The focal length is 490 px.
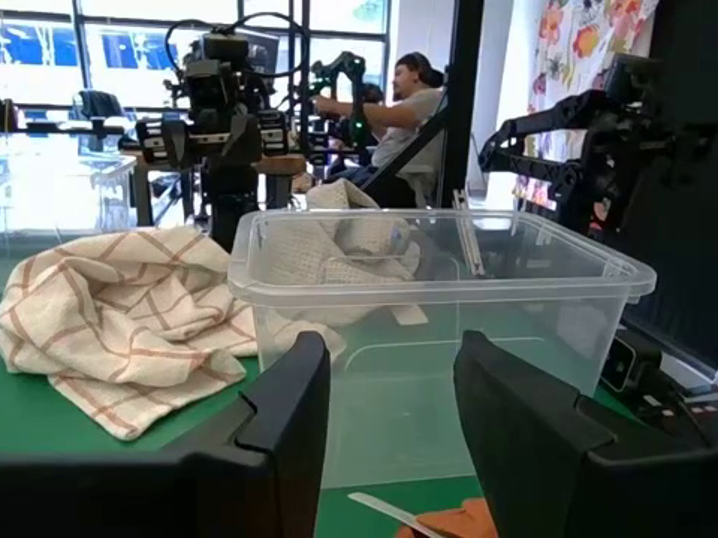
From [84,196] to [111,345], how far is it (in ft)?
0.908

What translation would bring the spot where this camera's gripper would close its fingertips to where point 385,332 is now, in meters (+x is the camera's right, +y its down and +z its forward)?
(0.008, 0.015, 0.163)

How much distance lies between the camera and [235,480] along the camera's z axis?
43 millimetres

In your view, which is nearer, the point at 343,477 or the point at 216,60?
the point at 343,477

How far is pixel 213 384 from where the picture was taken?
16.50 inches

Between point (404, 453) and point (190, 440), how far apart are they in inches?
11.63

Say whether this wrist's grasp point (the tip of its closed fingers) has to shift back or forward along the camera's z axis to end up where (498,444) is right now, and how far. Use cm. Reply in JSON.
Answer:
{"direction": "back", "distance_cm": 2.8}

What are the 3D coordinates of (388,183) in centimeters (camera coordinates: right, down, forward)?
(5.3, -15.6, 88.6)

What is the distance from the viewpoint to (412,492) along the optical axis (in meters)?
0.333

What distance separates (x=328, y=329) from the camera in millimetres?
264

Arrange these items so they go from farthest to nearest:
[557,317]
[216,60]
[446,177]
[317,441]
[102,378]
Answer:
[446,177] > [216,60] > [102,378] > [557,317] > [317,441]

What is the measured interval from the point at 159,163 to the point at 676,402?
0.608 metres

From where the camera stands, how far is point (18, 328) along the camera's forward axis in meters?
0.434

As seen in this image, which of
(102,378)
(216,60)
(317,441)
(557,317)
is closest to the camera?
(317,441)

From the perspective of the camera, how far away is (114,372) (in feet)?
1.325

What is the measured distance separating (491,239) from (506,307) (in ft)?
0.667

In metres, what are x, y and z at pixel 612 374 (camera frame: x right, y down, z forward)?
(0.238, 0.099, 0.458)

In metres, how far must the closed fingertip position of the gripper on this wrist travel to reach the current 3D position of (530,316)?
0.196

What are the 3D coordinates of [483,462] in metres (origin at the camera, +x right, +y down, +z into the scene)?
(0.023, 0.035, 0.089)

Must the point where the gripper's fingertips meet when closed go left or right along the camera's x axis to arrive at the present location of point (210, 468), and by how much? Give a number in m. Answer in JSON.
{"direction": "left", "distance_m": 0.019}

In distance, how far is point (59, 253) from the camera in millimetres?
519

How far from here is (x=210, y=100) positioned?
0.601 meters

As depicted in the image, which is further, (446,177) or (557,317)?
(446,177)

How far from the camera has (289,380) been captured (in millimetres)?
78

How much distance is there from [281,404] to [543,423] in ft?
0.121

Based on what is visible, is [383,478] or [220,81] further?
[220,81]

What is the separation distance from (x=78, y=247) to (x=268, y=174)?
255mm
